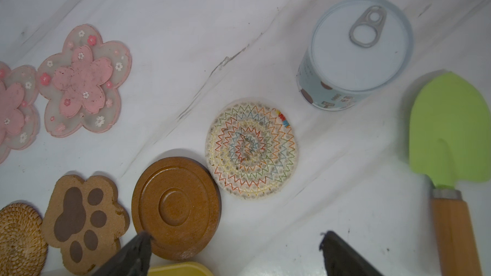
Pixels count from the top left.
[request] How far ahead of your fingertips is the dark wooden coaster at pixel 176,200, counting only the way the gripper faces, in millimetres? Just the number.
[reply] 102
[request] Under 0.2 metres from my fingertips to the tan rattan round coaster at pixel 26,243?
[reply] no
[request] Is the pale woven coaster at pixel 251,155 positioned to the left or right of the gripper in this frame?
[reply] right
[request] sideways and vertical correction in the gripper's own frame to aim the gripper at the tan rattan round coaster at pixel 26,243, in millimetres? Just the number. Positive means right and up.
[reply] (-283, -147)
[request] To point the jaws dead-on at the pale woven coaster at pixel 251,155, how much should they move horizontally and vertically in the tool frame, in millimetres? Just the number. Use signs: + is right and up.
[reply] (21, -21)
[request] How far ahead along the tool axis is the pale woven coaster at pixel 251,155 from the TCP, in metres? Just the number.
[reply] 0.11
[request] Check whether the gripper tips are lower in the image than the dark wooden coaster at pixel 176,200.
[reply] yes
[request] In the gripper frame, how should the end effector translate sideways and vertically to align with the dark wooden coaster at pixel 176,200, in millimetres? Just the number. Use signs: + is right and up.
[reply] (-66, -72)
